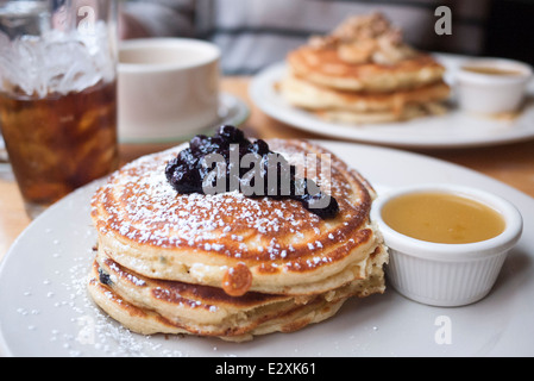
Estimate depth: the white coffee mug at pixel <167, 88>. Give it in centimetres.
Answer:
59.1 centimetres.
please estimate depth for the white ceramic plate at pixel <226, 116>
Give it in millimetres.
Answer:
645 millimetres or so.
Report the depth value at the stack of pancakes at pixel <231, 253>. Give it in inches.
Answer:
Looks like 14.7 inches.
